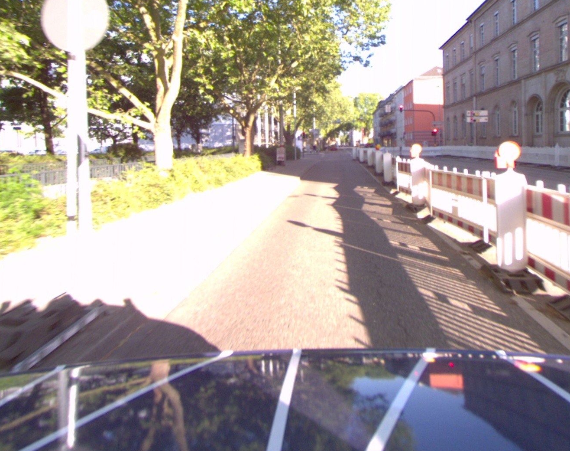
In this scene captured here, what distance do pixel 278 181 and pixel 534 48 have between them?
21.6 meters

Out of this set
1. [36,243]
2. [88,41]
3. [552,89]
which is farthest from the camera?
[552,89]

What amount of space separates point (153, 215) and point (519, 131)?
29.2m

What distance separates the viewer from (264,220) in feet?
30.9

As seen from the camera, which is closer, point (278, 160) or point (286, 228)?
point (286, 228)

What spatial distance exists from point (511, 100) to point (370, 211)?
26.1 meters

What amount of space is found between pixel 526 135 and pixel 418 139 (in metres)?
39.4

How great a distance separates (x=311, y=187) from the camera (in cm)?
1599

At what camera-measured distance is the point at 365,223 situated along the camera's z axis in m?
8.58

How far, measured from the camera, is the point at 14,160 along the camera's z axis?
1624 centimetres

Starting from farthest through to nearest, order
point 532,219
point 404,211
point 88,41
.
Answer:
1. point 404,211
2. point 532,219
3. point 88,41

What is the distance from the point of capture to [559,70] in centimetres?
2203

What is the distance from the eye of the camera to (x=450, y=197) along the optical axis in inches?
261

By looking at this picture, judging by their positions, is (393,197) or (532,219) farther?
(393,197)

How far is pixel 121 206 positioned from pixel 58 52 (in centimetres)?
578

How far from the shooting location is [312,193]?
14.3 meters

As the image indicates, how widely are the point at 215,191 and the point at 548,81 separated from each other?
75.3 ft

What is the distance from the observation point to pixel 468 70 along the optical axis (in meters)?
38.4

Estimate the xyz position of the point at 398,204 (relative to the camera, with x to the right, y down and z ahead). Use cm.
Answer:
(315, -62, 1080)

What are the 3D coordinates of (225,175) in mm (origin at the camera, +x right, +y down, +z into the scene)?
(-2316, -2021, 15685)

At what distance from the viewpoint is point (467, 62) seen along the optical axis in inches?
1518

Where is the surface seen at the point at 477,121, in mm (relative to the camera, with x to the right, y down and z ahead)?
(17062, -9124, 32950)

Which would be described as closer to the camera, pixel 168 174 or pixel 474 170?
pixel 168 174
